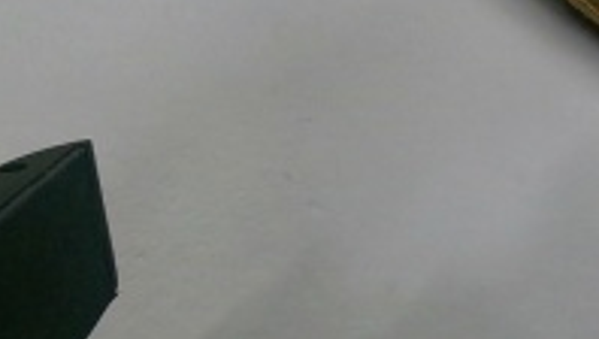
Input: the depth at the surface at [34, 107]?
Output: 161 mm.
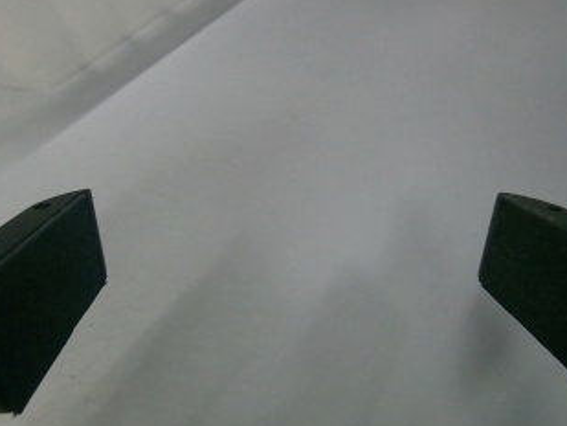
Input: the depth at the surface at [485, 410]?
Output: 108 mm.
